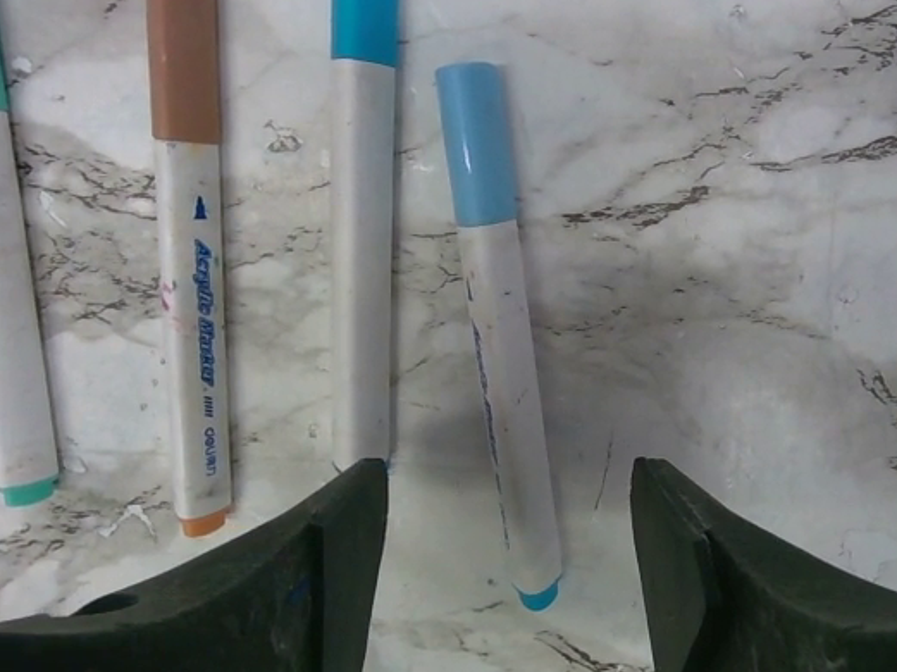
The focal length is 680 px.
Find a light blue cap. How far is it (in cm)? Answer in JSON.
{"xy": [358, 26], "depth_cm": 12.7}
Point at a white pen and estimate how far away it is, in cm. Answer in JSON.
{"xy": [371, 173], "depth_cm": 13.9}
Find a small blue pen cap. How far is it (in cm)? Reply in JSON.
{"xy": [470, 87], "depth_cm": 13.2}
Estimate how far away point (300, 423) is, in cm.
16.4
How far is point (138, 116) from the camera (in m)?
0.14
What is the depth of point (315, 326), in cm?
15.6
